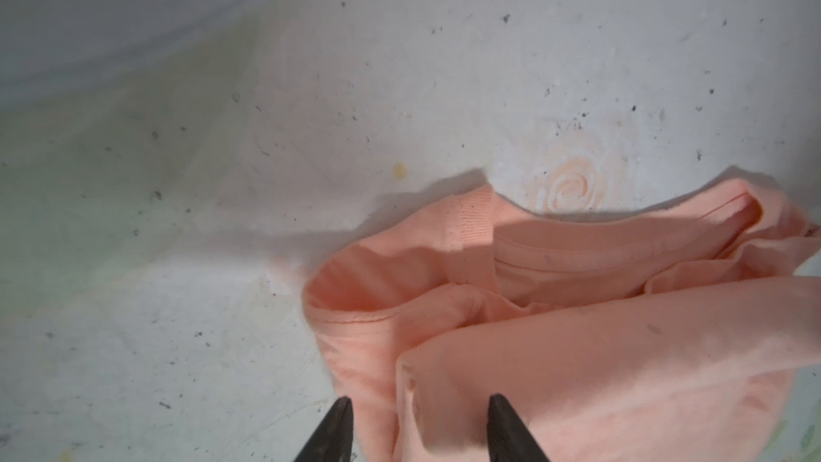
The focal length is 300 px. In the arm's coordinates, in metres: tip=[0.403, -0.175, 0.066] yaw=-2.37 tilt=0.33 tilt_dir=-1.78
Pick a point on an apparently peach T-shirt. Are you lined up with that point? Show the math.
Apparently peach T-shirt: at (642, 329)
Going straight down, the gripper lands at: (417, 411)
Offset right in the image ≈ 0.100 m
Offset up in the image ≈ 0.007 m
Image right, in the arm's axes = (cos(yaw), sin(yaw)) = (cos(-2.37), sin(-2.37)) = (-0.717, -0.697)
Image up, in the arm's axes = (-sin(yaw), cos(yaw)) = (0.697, -0.717)
Move = offset right × image right + offset up × image up = 0.100 × (-0.717, -0.697) + 0.007 × (0.697, -0.717) = (-0.067, -0.075) m
New position = tip + move = (0.403, -0.175) + (-0.067, -0.075) = (0.336, -0.250) m
Length of the move = √((-0.067)² + (-0.075)²) = 0.101 m
Lined up (within 0.02 m)? 0.101 ≥ 0.02, so no
